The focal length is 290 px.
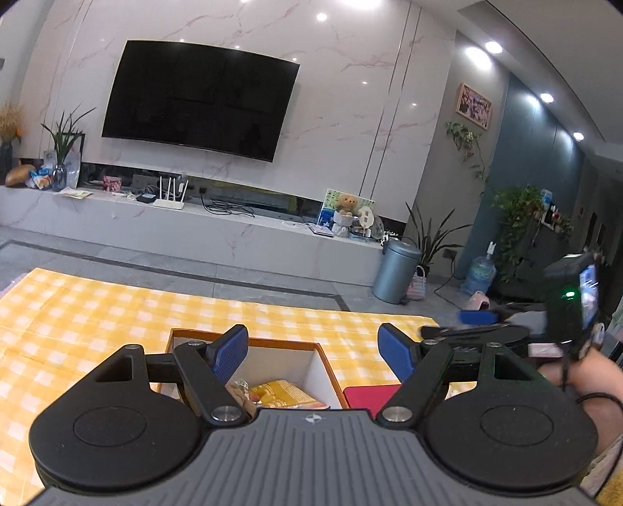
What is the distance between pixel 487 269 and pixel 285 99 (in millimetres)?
2194

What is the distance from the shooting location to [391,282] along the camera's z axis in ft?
6.059

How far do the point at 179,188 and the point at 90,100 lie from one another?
0.967m

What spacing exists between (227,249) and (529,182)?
297.3 cm

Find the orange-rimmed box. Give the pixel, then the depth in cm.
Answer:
(311, 346), 39.4 cm

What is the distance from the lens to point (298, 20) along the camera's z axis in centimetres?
144.3

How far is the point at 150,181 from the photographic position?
1.626 m

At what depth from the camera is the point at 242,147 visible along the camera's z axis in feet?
5.361

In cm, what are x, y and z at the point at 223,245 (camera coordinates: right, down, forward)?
(-54.0, -8.4, 169.3)

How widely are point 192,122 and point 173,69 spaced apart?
0.379 metres

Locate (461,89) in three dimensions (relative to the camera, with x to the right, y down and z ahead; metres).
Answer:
(1.231, -1.420, 1.892)

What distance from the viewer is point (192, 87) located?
140.7 cm

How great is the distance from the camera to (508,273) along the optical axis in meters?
2.400

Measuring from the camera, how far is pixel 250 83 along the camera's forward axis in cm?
148.5

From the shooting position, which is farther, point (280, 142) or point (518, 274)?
point (518, 274)

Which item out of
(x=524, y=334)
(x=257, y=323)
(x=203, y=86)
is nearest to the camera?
(x=524, y=334)

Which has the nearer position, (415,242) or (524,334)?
(524,334)

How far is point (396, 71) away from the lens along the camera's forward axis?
172.5 centimetres
